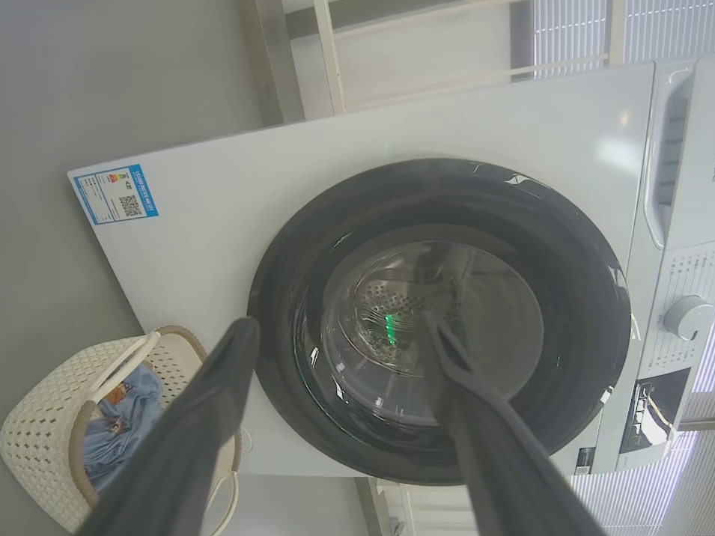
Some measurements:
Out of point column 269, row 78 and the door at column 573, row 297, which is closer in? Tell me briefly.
The door at column 573, row 297, I think.
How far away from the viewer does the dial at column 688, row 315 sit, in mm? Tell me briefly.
About 451 mm.
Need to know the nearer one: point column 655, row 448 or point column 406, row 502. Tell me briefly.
point column 655, row 448
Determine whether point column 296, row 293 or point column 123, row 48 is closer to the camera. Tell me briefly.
The closer one is point column 296, row 293.
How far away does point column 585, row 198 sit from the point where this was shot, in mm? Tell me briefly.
The depth is 416 mm.
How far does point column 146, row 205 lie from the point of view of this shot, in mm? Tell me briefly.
It's 471 mm away.
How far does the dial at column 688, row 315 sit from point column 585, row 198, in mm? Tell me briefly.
They're about 210 mm apart.
